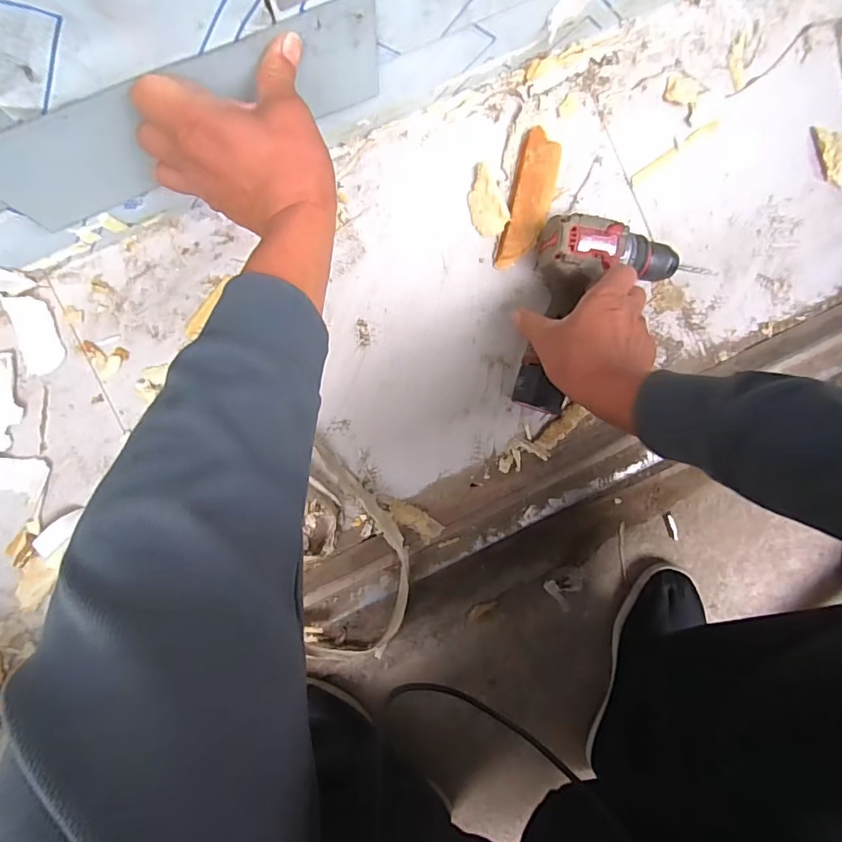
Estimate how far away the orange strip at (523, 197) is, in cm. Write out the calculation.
Edge pixels: (539, 126), (506, 268)
Physical size: about 15.4 cm
Size in the image = sqrt((539 - 506)^2 + (268 - 126)^2) = 146 px
Focal length: about 470 px
Distance = focal length * physical size / size in the image = 470 * 15.4 / 146 = 49.6 cm
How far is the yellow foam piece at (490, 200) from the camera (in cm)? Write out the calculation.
Edge pixels: (475, 164), (496, 238)
Physical size: about 8.0 cm
Size in the image = sqrt((496 - 475)^2 + (238 - 164)^2) = 77 px
Distance = focal length * physical size / size in the image = 470 * 8.0 / 77 = 48.8 cm
